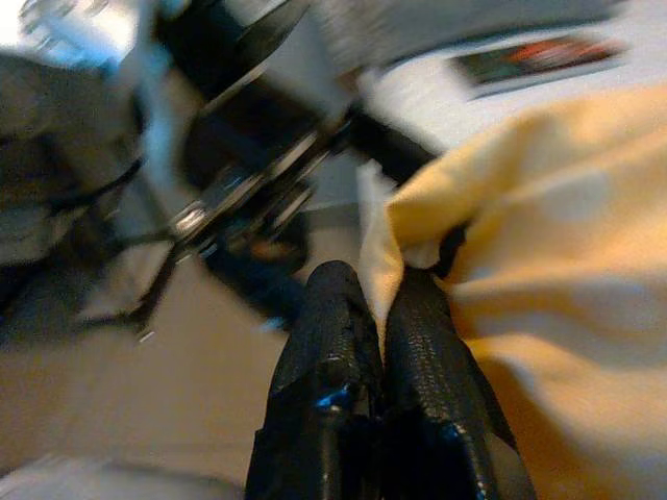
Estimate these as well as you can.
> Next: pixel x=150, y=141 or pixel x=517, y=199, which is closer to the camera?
Pixel x=517, y=199 is closer to the camera.
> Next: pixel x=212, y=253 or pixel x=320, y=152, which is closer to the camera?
Pixel x=212, y=253 is closer to the camera.
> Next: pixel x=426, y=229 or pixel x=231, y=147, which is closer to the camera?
Pixel x=426, y=229 is closer to the camera.
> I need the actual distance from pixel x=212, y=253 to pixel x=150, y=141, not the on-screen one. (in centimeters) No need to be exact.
About 5 centimetres apart.
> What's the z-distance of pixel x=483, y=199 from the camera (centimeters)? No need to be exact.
The camera is 8 centimetres from pixel x=483, y=199.
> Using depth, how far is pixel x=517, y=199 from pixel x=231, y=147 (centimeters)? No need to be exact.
Best guess: 9 centimetres.
